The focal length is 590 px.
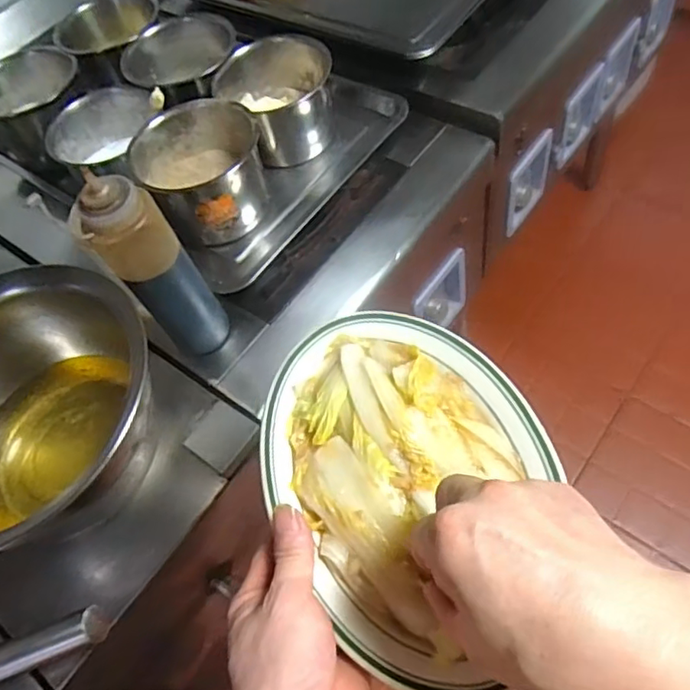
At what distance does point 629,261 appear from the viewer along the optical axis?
5.118ft

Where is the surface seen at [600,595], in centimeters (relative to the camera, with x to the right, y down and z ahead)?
(9.9, 9.6, 22.7)

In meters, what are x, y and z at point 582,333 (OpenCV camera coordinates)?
(0.599, -0.030, 1.488)

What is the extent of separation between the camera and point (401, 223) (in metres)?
0.77

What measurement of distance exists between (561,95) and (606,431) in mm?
766

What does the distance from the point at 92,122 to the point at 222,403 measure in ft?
1.59

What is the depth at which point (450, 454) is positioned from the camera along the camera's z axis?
0.37 m

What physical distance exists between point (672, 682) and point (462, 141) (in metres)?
0.73

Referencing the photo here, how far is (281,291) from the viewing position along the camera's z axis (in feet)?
2.44

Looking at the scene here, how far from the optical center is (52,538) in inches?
22.46

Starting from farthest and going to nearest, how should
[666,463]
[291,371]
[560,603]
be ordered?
[666,463] → [291,371] → [560,603]

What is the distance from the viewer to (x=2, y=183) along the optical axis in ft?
3.34

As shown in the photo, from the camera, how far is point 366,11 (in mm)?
1044

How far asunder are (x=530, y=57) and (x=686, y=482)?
3.132 ft

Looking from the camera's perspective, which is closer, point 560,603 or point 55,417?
point 560,603

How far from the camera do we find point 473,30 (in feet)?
2.90

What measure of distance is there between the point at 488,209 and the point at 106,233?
0.62m

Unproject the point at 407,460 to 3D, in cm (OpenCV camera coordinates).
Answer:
(3.9, 7.3, 37.1)

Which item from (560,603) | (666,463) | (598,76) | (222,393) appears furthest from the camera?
(666,463)

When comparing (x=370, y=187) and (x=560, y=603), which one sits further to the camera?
(x=370, y=187)

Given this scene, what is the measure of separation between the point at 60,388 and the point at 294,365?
39.2 cm

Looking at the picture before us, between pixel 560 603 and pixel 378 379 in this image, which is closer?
pixel 560 603

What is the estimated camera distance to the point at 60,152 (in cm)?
81.1
